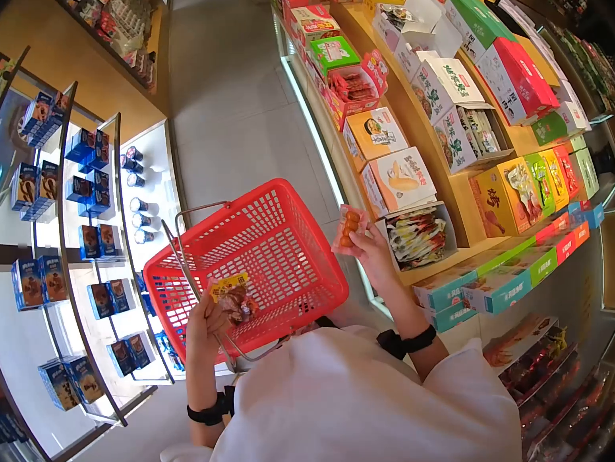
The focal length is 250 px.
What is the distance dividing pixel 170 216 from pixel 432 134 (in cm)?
207.4

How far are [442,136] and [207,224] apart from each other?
28.35 inches

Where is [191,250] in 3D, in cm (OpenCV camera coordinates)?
(-31.1, 5.1, 60.2)

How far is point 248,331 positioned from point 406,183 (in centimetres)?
63.3

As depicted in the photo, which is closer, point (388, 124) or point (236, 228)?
point (236, 228)

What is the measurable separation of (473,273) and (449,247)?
137 mm

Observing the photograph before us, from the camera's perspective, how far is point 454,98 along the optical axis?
1.708ft

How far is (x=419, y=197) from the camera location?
663 mm

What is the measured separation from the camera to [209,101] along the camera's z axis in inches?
58.50

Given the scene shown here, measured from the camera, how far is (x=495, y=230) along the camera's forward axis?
23.59 inches

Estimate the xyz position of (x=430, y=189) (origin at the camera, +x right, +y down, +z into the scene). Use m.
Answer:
(0.372, -0.125, 0.670)

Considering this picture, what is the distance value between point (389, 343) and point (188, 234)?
1.649 feet

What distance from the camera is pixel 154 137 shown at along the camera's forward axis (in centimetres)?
153.1

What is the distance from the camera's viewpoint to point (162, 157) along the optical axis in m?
1.786

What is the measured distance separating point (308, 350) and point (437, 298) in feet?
1.510

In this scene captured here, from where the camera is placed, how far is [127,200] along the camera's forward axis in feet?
4.085

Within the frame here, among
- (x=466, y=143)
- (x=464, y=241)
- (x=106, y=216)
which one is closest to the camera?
(x=466, y=143)

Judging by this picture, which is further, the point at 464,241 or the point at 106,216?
the point at 106,216

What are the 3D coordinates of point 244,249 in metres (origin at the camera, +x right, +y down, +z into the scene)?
(-0.208, 0.060, 0.786)

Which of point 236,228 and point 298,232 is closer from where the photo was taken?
point 236,228

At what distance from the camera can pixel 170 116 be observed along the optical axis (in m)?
1.484

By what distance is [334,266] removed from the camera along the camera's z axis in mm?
515

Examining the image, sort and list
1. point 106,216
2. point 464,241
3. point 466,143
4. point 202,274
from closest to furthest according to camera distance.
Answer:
1. point 466,143
2. point 464,241
3. point 202,274
4. point 106,216
